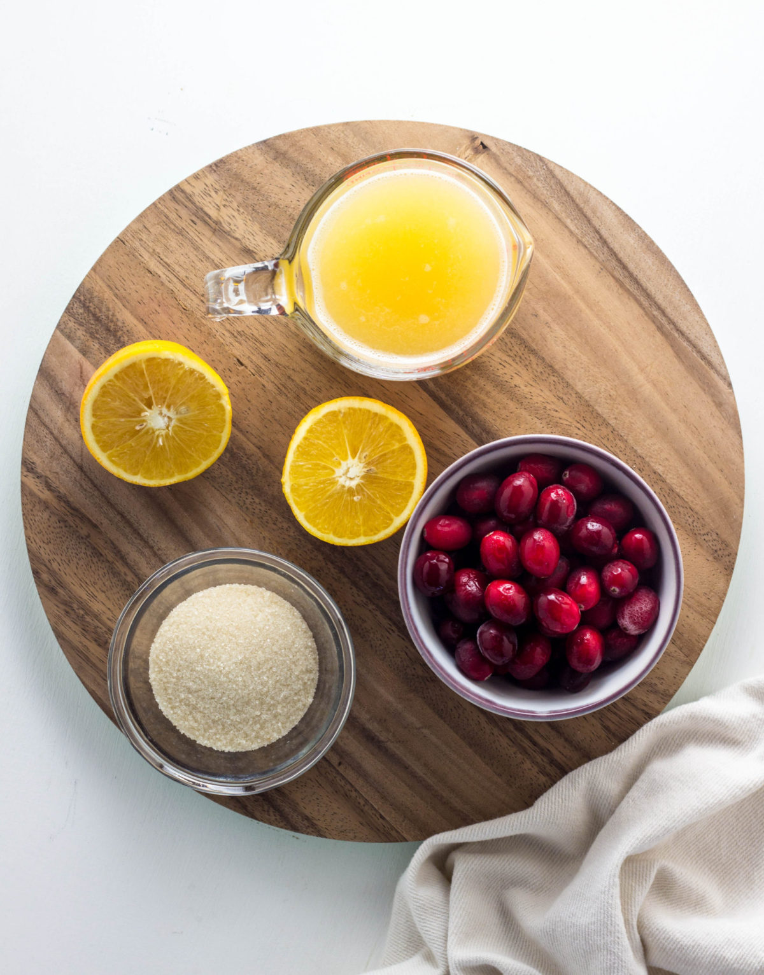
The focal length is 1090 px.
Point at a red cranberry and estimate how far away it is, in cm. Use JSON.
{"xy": [467, 595], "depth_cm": 46.1}
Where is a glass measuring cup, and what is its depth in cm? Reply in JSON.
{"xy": [316, 240], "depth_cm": 50.7}
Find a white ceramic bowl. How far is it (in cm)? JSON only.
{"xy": [605, 674], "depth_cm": 46.9}
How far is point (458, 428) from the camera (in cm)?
52.4
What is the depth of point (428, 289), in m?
0.50
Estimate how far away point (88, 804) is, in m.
0.59
